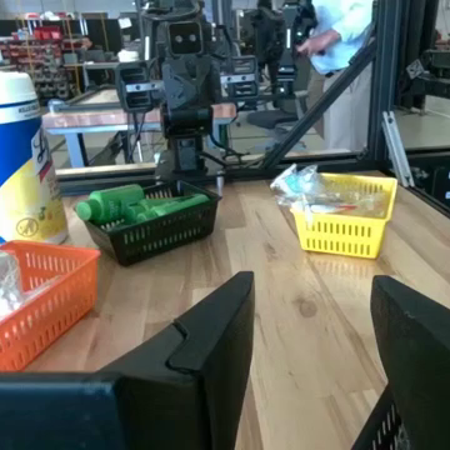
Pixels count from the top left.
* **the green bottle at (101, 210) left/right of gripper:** left
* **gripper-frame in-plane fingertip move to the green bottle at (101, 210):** 216mm to the left and 85mm down
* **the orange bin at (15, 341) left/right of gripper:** left
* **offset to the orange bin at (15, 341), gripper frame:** 213mm to the left, 132mm down and 164mm forward
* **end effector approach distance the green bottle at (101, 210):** 351mm
